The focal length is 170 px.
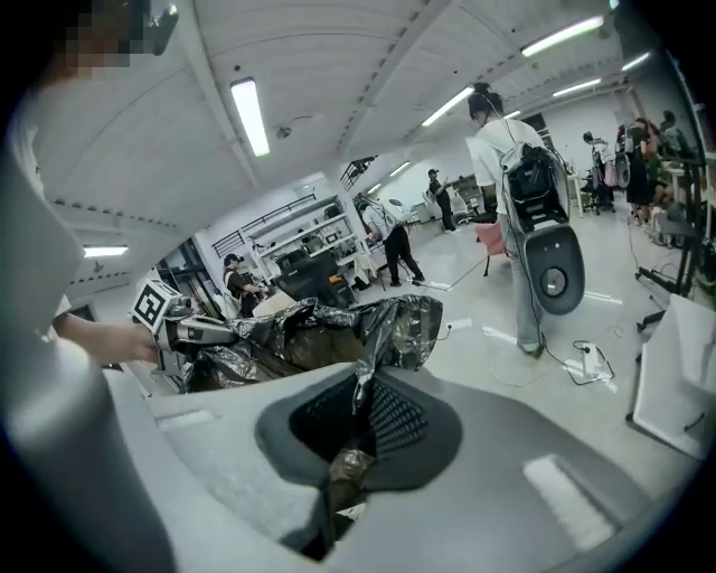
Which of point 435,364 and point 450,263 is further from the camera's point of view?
point 450,263

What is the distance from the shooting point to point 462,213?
14.495ft

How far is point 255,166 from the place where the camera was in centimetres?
239.2

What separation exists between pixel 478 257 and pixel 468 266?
294 millimetres

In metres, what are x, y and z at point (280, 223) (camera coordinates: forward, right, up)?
(2.942, -1.532, 1.140)

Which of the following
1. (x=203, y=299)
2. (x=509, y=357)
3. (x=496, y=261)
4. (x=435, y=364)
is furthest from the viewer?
(x=203, y=299)

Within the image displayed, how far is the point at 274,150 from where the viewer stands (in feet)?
7.44

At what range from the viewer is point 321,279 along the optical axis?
5.092 ft

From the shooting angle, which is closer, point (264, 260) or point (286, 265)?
point (286, 265)

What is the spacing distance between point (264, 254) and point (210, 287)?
20.560 ft

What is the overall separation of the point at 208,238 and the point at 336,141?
830.9 cm

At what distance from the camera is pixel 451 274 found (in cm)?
225.2

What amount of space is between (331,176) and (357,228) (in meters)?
1.37

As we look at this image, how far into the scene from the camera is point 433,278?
95.22 inches

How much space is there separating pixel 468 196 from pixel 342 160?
3672 millimetres

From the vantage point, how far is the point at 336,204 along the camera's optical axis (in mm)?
3347

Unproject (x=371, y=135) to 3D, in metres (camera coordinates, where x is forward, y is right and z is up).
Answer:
(3.146, 0.251, 3.364)

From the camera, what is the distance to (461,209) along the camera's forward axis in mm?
4382

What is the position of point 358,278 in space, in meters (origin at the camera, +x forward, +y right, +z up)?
(3.256, -0.046, 0.100)

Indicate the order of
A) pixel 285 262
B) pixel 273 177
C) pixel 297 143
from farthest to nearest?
pixel 273 177
pixel 297 143
pixel 285 262

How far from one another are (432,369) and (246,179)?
4.13 metres

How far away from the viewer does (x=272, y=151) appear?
2259 mm

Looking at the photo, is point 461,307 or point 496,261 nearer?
point 461,307
